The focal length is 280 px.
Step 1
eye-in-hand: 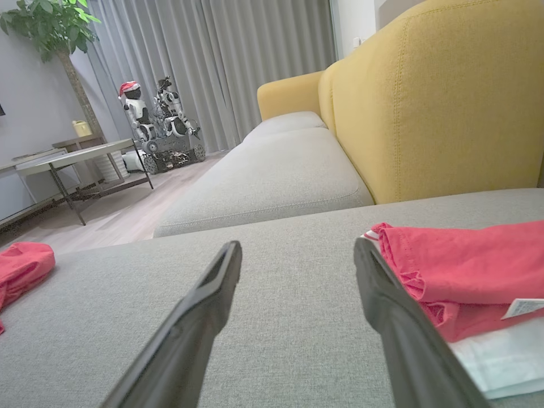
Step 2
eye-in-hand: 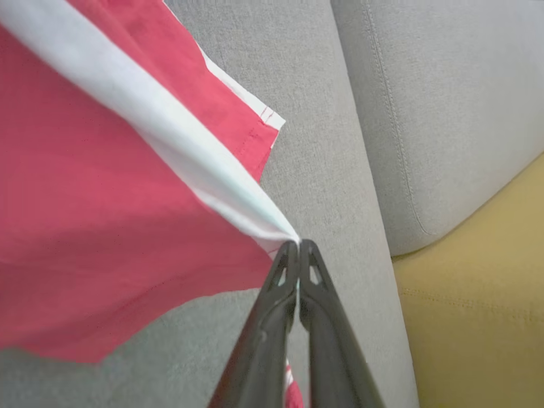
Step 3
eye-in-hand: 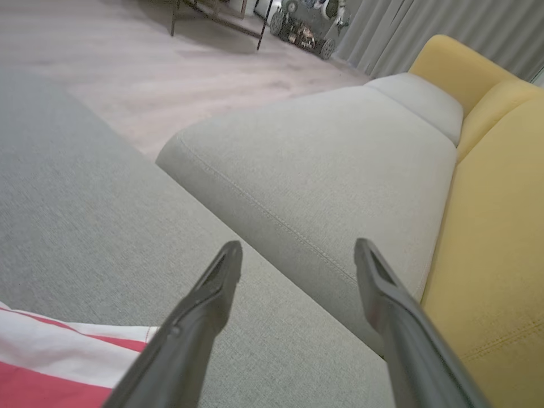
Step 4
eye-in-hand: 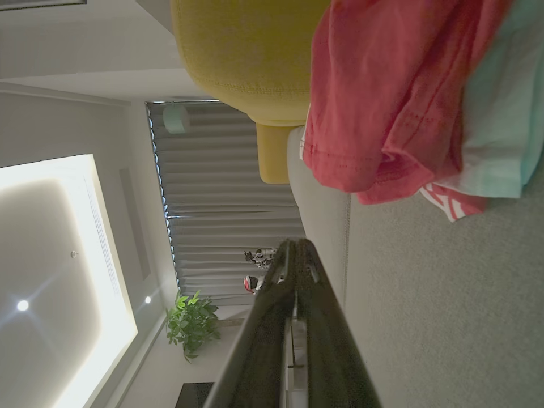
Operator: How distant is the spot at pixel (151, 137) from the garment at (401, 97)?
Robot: Roughly 405 cm
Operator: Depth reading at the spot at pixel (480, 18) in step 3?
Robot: Roughly 253 cm
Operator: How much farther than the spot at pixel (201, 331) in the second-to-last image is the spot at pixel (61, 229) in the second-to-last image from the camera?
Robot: Roughly 20 cm
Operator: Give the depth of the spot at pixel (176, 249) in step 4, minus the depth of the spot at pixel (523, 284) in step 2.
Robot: 388 cm
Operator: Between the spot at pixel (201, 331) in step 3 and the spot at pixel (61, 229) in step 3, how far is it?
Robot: Roughly 27 cm
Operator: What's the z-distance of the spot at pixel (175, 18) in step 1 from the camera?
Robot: Roughly 346 cm
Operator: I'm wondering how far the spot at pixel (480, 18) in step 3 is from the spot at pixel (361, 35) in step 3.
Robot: Roughly 114 cm
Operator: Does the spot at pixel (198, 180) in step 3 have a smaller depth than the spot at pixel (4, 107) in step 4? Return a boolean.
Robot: True
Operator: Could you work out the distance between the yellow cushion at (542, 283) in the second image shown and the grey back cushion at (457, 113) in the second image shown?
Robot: Roughly 29 cm
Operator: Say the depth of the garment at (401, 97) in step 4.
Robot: Roughly 12 cm
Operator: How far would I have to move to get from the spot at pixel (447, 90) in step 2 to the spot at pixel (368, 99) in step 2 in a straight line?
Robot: Roughly 15 cm
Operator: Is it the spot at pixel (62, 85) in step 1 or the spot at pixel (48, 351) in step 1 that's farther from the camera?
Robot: The spot at pixel (62, 85) in step 1
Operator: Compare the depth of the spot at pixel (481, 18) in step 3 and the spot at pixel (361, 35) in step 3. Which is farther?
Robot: The spot at pixel (361, 35) in step 3
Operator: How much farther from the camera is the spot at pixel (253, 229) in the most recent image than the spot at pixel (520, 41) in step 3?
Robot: 169 cm
